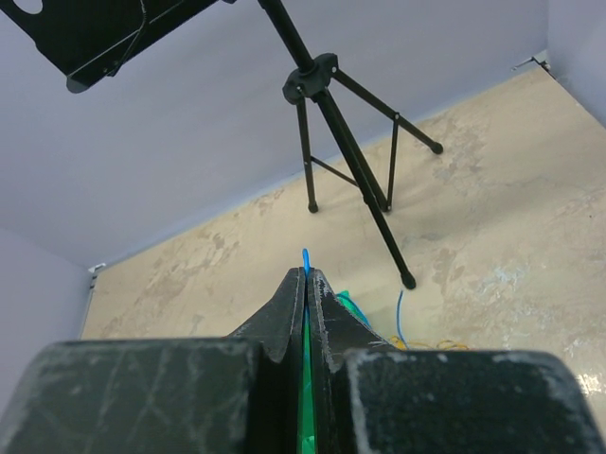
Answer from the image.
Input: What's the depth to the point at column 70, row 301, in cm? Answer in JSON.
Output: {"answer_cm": 94.3}
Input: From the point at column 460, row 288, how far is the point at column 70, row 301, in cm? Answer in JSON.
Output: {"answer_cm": 93.1}
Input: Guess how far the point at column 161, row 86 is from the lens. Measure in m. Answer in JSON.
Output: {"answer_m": 0.656}
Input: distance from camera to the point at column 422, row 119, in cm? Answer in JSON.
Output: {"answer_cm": 72.1}
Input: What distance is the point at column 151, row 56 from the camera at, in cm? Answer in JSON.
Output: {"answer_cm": 61.6}
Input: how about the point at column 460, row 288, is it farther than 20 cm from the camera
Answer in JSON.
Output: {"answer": true}
